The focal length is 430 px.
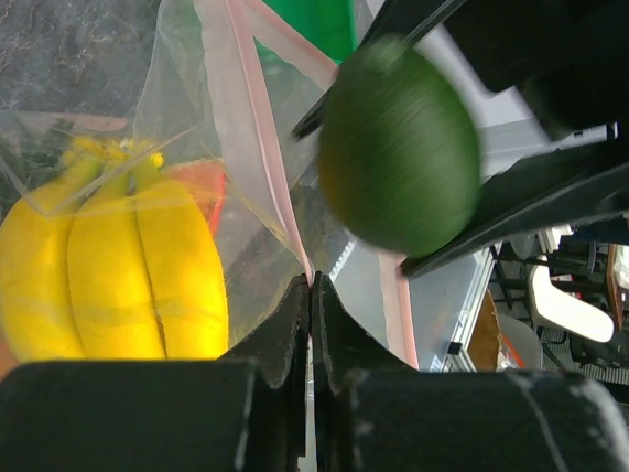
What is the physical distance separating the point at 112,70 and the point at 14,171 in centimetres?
12.7

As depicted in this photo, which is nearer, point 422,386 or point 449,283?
point 422,386

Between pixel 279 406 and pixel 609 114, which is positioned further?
pixel 609 114

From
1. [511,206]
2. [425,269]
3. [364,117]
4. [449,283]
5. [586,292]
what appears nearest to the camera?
[364,117]

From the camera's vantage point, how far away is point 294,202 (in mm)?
567

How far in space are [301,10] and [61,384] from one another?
637mm

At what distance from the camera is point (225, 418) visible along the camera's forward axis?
3.1 centimetres

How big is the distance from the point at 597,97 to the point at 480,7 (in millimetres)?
53

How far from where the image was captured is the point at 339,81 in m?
0.130

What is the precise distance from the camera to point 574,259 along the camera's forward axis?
8.646ft

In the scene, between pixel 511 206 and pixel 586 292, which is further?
pixel 586 292

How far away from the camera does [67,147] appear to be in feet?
1.174

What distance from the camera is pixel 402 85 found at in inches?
4.73

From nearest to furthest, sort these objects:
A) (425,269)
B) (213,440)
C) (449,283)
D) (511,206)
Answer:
(213,440)
(511,206)
(425,269)
(449,283)

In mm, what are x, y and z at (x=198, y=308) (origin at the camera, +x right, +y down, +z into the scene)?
(-58, 36, 218)

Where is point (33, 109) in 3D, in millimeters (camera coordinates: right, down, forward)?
(-227, -102, 344)

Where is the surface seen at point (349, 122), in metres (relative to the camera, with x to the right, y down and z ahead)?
(0.010, -0.033, 0.126)

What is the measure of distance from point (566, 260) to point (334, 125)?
116.02 inches

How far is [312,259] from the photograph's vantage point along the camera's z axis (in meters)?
0.588

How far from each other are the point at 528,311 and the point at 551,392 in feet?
10.563

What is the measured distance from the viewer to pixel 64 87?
36.1 centimetres

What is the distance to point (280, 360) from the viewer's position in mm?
79

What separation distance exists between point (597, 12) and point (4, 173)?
381mm
